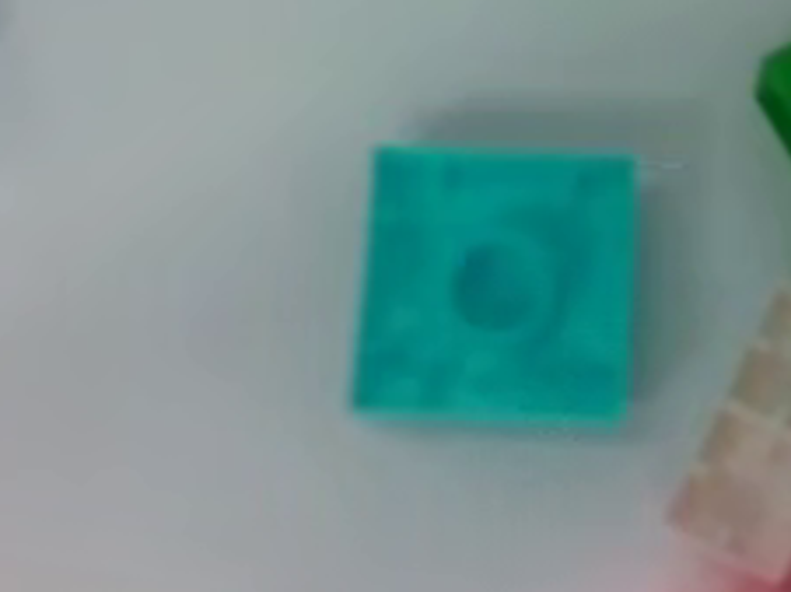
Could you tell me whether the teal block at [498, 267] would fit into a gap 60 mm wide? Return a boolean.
True
